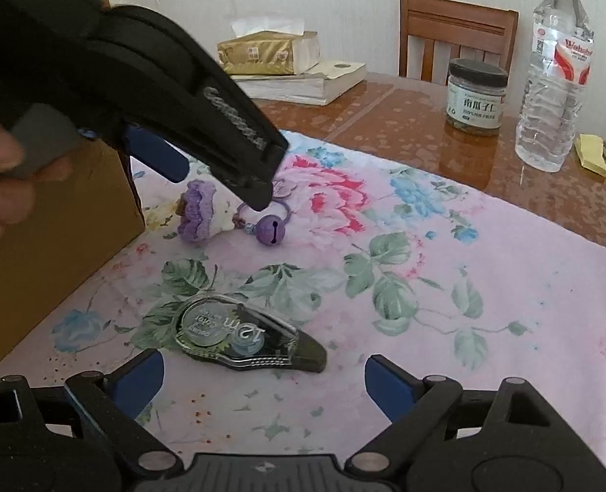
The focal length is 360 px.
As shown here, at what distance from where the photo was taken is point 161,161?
196 millimetres

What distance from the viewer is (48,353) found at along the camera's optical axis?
0.599 feet

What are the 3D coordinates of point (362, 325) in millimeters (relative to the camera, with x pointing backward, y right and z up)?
(-194, 33, -43)

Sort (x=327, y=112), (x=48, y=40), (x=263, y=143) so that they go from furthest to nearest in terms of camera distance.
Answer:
(x=327, y=112) > (x=263, y=143) > (x=48, y=40)

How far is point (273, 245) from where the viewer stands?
24.6 cm

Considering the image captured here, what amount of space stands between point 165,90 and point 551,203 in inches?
12.92

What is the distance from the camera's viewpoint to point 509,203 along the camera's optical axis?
0.890 ft

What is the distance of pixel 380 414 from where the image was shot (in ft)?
0.506

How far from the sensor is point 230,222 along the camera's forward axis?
252 mm

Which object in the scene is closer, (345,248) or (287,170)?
(345,248)

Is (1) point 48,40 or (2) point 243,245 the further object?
(2) point 243,245

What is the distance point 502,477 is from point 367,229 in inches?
8.48

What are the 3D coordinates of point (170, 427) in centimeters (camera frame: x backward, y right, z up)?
(-15.1, -6.3, -8.8)

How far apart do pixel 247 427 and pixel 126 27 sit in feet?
0.537

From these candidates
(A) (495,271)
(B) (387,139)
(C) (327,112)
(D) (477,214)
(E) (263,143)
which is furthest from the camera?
(C) (327,112)

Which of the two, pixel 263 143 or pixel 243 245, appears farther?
pixel 243 245

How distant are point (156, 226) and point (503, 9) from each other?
3.657 feet

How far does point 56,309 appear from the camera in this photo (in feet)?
0.690

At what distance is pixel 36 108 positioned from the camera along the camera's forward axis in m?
0.081

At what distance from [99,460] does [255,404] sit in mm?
122

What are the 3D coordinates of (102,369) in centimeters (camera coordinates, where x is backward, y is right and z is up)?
(-17.5, -11.4, -7.0)

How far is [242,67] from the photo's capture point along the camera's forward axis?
19.69 inches

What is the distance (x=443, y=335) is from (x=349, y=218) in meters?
0.113
